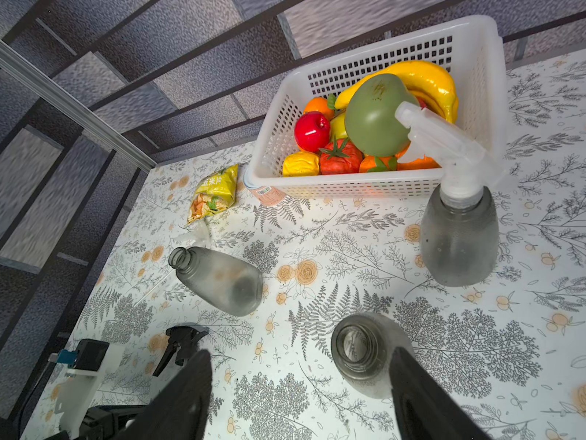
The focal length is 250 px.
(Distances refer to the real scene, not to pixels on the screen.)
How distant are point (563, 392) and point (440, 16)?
0.502 m

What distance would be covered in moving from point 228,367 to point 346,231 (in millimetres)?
276

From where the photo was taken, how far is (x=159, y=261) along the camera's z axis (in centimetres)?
58.9

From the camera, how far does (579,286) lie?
253 millimetres

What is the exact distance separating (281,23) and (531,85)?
426mm

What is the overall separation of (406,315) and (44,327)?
0.822 meters

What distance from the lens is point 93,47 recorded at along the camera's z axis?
0.552 meters

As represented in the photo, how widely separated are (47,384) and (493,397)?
2.762 ft

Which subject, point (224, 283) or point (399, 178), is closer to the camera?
point (399, 178)

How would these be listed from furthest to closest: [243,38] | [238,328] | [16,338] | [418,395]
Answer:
[16,338] → [243,38] → [238,328] → [418,395]

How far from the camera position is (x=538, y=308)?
25.9cm

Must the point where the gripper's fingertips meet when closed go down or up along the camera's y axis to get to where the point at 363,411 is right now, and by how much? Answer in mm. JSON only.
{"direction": "down", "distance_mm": 160}

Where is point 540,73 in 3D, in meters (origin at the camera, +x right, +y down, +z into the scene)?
(0.391, -0.216, 0.380)

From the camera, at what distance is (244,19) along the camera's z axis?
0.461 meters

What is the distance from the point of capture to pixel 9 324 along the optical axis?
1.847 feet

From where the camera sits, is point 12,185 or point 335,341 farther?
point 12,185

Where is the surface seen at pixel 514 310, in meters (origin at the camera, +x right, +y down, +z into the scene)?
(0.248, 0.095, 0.267)

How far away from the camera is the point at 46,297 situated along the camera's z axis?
2.036 feet

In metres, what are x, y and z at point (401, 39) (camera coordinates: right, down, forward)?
(0.178, -0.274, 0.400)

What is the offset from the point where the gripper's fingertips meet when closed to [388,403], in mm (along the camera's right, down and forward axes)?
(108, 147, 185)

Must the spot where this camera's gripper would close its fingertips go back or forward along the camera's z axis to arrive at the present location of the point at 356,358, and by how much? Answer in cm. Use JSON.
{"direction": "forward", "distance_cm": 9.0}

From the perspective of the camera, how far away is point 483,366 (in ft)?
0.847

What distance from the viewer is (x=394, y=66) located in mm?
369

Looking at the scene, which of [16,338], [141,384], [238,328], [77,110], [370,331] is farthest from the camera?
[77,110]

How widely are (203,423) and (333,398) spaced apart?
0.274m

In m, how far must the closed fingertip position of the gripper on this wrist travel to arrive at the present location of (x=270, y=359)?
0.307

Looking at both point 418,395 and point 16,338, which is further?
point 16,338
